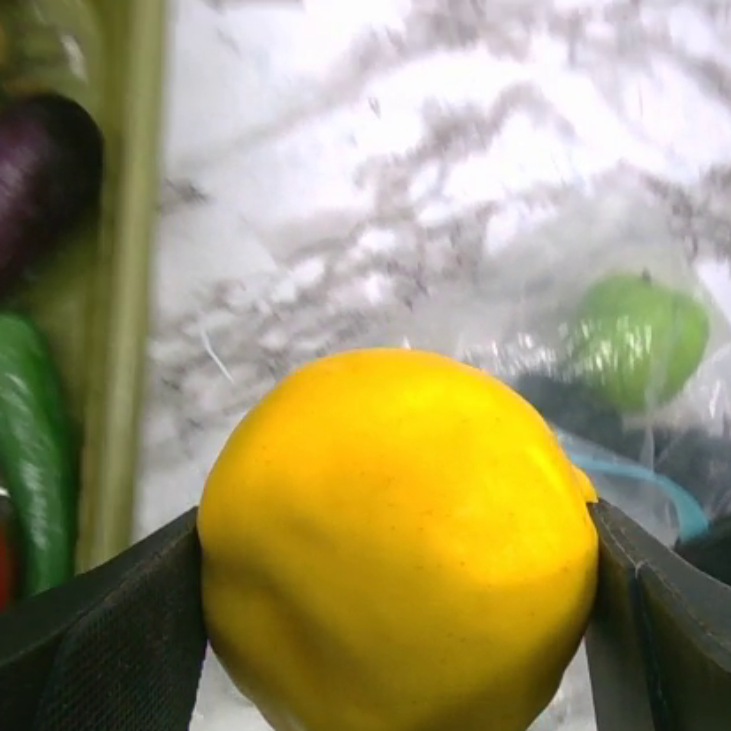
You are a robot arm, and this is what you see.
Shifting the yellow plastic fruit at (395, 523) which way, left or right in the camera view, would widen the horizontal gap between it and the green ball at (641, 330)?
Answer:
left
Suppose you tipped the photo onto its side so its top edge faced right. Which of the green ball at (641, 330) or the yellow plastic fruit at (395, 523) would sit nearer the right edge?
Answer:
the green ball
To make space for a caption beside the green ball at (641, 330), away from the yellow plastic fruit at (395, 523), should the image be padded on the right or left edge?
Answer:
right
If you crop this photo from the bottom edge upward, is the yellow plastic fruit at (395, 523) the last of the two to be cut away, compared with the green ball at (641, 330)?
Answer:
no
